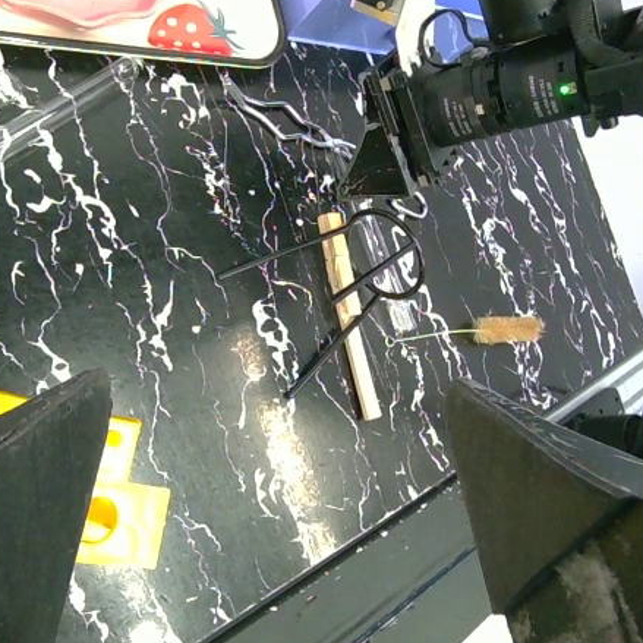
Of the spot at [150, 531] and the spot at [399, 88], the spot at [150, 531] is lower.
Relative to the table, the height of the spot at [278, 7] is 1.6 cm.
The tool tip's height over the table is 25.0 cm.
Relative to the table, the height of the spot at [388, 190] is 5.5 cm.
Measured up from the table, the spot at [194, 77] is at 0.0 cm.
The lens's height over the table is 37.8 cm.
